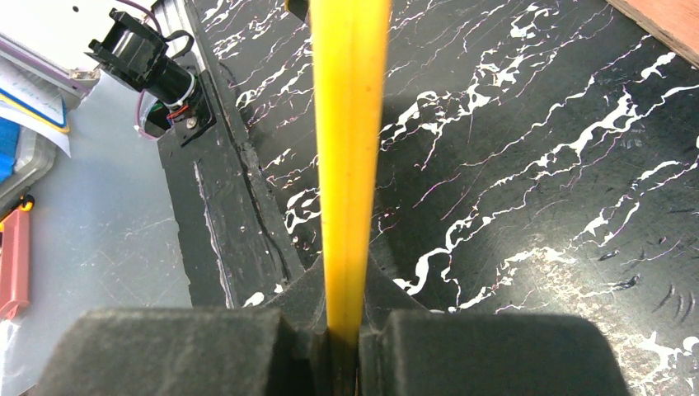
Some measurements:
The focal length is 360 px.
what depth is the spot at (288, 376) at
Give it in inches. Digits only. 1.8
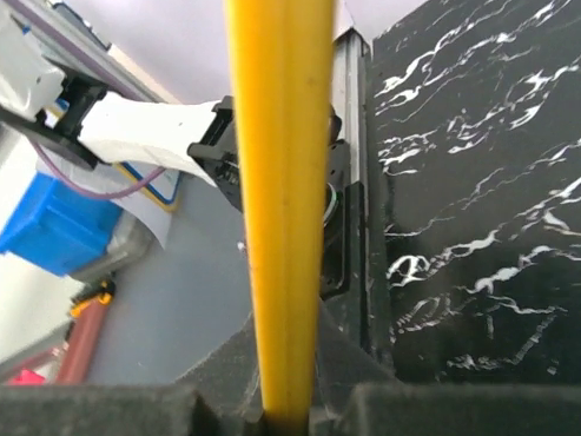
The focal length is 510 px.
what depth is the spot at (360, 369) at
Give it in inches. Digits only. 3.3
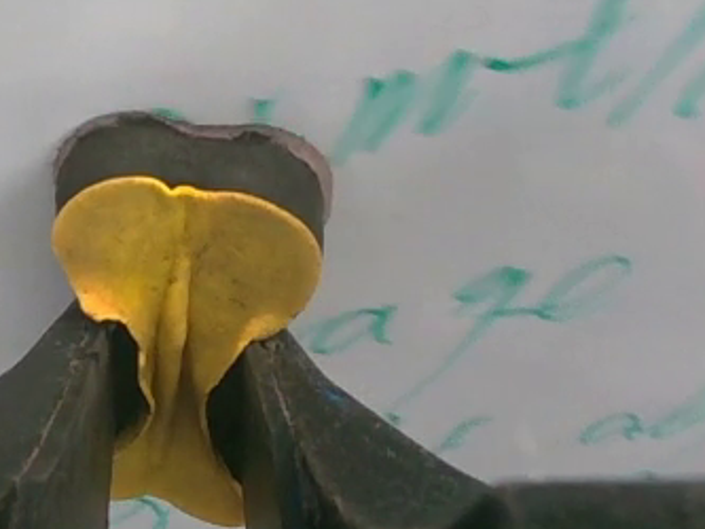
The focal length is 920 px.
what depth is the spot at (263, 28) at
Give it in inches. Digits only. 4.3
